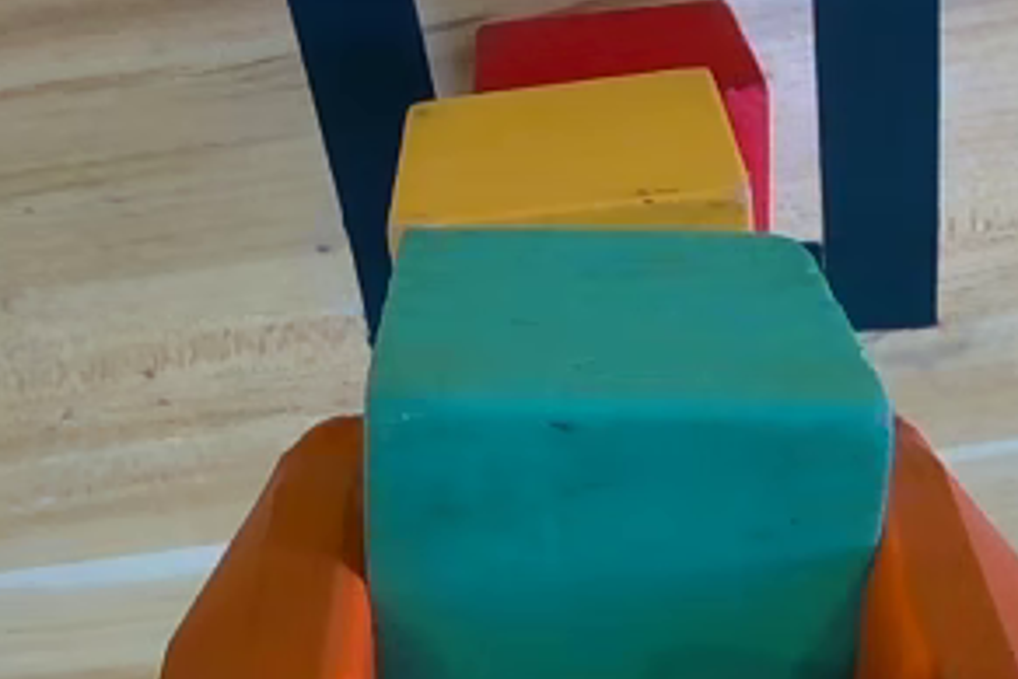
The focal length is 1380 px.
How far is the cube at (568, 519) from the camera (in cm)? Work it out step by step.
True span ~ 4.1 cm
Opposite edges: (365, 519), (883, 519)
Span in pixels = 883 - 365 = 518 px
Depth = focal length * true span / span in pixels = 1380 * 4.1 / 518 = 10.9 cm
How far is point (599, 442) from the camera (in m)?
0.106
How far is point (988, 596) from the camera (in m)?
0.105
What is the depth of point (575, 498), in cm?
10.9
